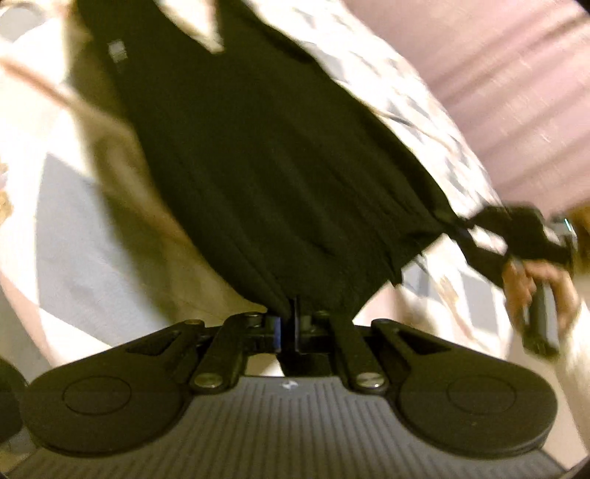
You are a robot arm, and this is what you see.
- What's the distance from my viewpoint to the checked quilt near (70,236)? I need it in inches.
- about 6.3 inches
- How far off is the pink ribbed headboard near (498,92) from whoever took this picture? I need it in inches.
- about 47.4 inches
- Check whether the spot at pixel (476,339) lies at a greater depth than the spot at pixel (219,299). (yes/no)
- yes
- Give an estimate of the distance between the pink ribbed headboard near (498,92) and the spot at pixel (476,339). I need it in inches.
- about 64.9 inches
- What's the range from the camera to the spot at pixel (160,379)? I need it in inches.
- about 2.2 inches
- For the spot at pixel (208,273) and the spot at pixel (134,394), whose distance to the camera is larger?
- the spot at pixel (208,273)
- What's the distance from my viewpoint to the spot at pixel (478,72)? I need it in inches.
- about 48.1 inches
- Along the viewing direction, how far away is the spot at pixel (145,320)? I need it in inches.
- about 6.8 inches
